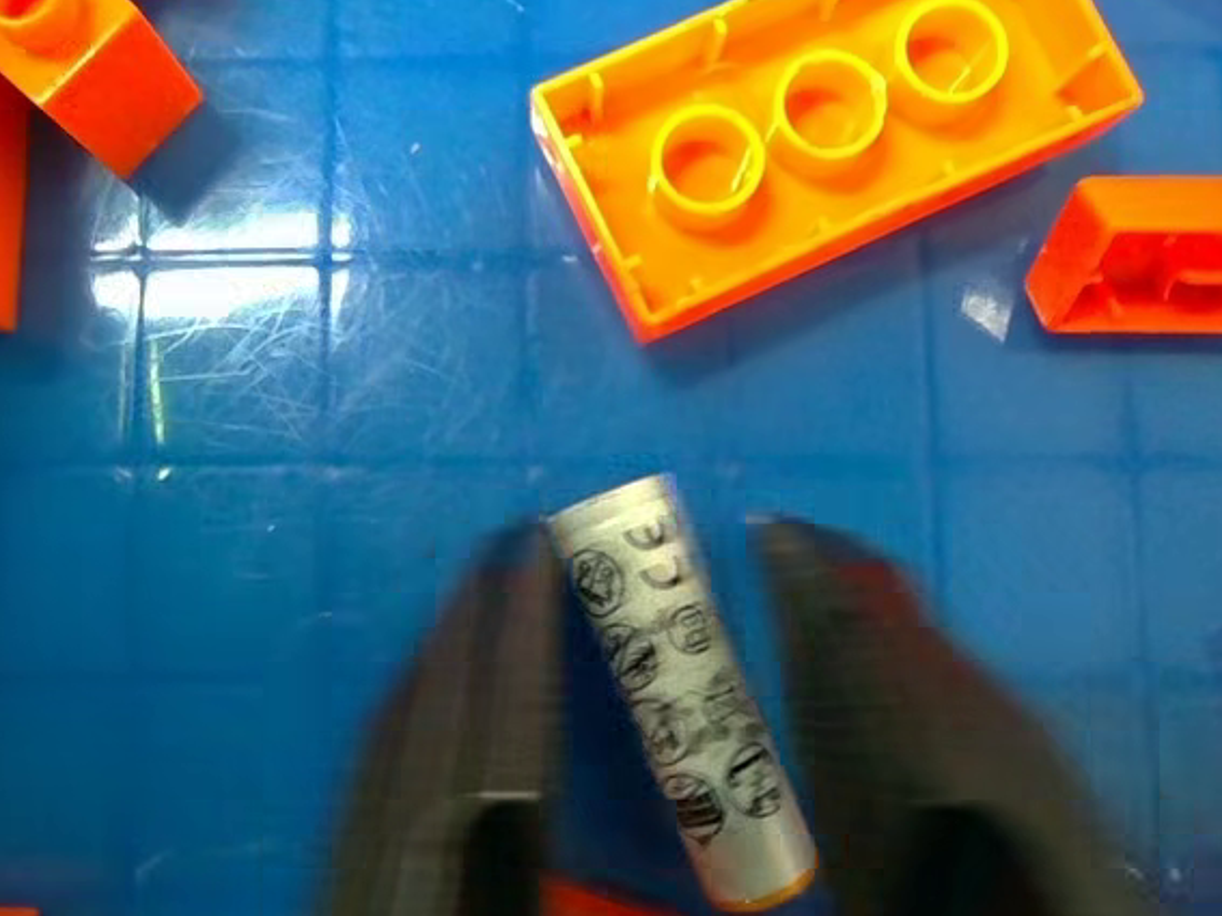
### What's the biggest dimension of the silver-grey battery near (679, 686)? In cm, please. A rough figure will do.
5

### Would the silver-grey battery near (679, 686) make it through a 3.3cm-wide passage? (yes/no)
yes

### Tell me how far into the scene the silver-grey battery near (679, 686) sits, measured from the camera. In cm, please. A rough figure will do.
10

